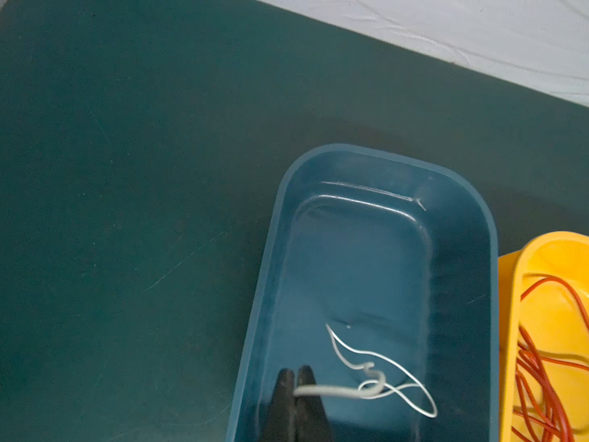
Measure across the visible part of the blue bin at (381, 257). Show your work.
True size: about 16.6 cm
Edge pixels: (251, 314), (497, 314)
Apparent size = 497 - 251 = 246 px
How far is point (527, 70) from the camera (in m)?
0.304
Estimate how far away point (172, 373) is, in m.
0.218
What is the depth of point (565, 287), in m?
0.256
